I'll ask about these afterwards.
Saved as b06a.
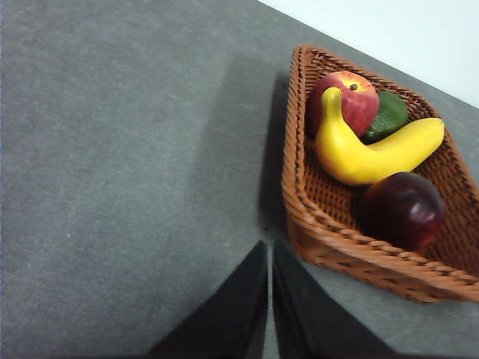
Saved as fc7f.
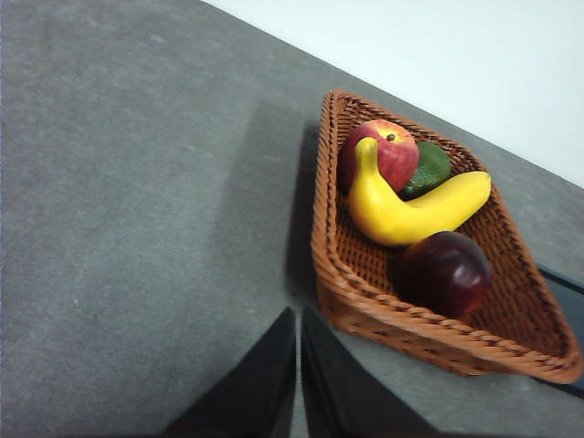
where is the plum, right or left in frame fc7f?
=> Right
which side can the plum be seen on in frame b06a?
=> Right
